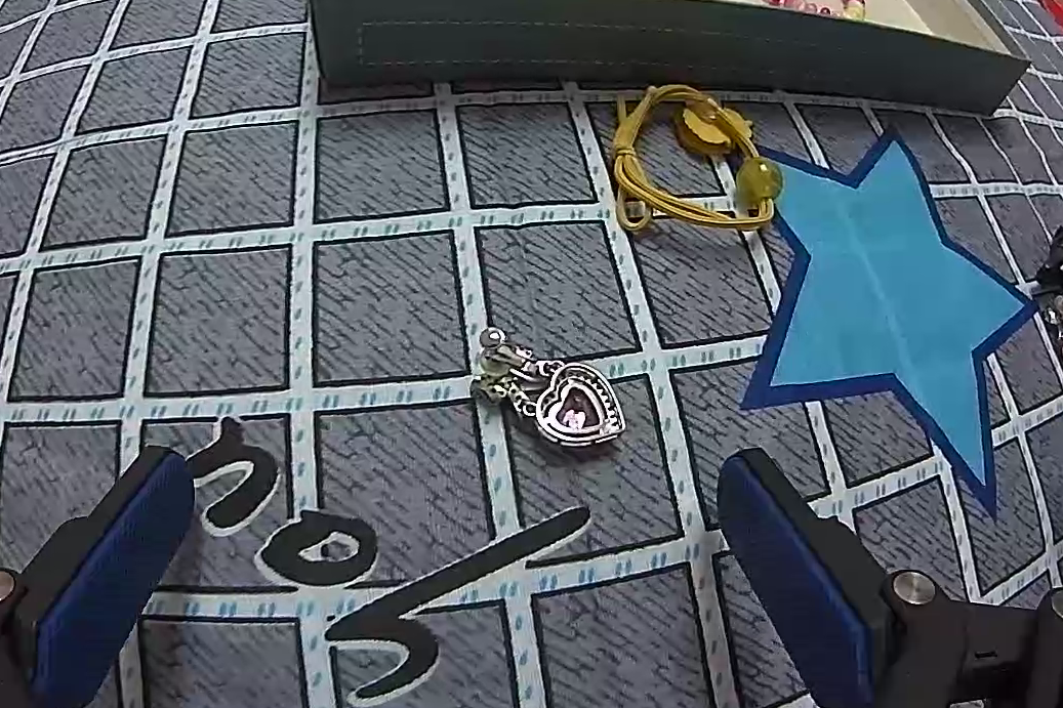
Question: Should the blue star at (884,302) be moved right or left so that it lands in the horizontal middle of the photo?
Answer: left

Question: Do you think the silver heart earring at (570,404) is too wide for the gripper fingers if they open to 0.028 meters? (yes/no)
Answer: no

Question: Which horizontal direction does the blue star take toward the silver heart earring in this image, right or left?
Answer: left

